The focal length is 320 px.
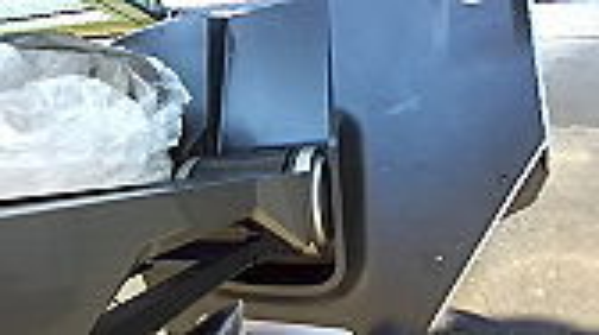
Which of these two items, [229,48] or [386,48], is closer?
[386,48]

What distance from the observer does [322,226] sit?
0.37 meters

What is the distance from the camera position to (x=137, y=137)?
1.086ft

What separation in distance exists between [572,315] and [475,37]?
1.822 ft

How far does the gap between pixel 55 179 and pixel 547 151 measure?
1.552ft

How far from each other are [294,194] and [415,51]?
229 mm

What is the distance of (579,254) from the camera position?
1.906ft

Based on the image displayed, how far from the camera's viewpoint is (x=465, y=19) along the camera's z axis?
363 mm

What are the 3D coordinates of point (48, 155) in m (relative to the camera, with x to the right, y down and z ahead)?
(-0.201, -0.010, 0.258)

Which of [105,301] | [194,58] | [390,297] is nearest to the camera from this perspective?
[105,301]

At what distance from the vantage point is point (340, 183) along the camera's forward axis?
0.39 metres

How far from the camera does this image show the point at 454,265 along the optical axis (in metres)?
0.36

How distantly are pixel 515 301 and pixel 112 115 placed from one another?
2.386ft

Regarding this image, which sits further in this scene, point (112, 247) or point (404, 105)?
point (404, 105)

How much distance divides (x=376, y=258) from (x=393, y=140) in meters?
0.14

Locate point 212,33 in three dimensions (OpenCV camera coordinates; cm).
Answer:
(-12.9, -20.0, 48.1)

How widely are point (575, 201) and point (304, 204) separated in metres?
0.57

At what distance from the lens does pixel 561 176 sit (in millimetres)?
597

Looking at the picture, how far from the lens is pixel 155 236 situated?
0.521 ft

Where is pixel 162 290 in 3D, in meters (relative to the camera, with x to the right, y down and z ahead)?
(-0.078, 0.071, 0.184)

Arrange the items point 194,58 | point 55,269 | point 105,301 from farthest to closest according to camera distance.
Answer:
point 194,58 → point 105,301 → point 55,269

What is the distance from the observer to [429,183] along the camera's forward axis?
0.37 meters

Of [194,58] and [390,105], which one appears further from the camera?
[194,58]
